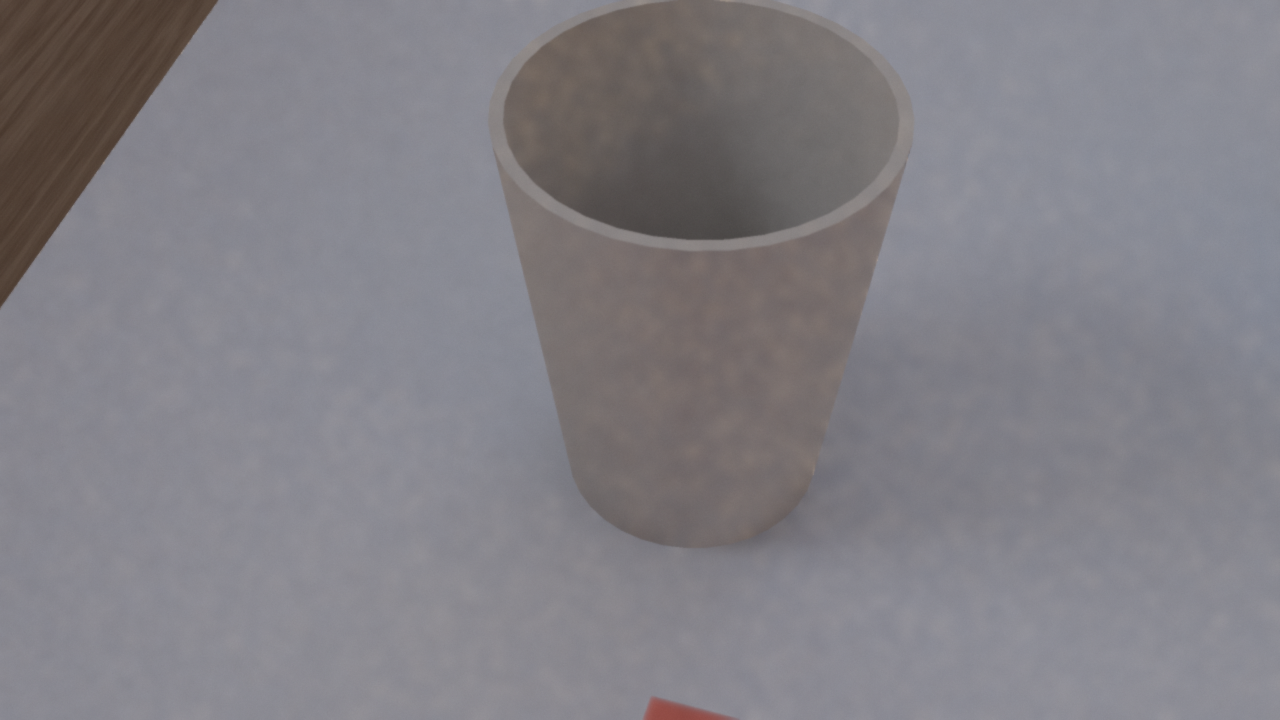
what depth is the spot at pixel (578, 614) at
About 0.381 metres

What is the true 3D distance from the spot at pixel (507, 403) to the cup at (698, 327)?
About 0.107 metres

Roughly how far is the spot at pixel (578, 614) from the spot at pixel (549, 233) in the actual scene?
About 0.097 metres

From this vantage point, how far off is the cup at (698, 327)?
About 0.330 metres

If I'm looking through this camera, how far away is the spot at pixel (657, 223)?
About 0.405 metres

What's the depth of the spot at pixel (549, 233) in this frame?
About 0.327 metres

